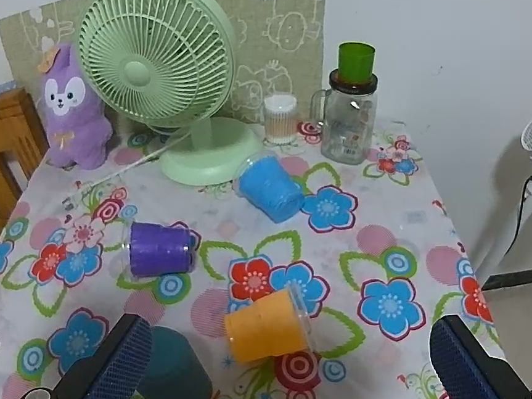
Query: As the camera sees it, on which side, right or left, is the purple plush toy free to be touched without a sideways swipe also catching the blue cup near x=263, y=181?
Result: left
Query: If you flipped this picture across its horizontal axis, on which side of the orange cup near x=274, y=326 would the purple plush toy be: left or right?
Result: left
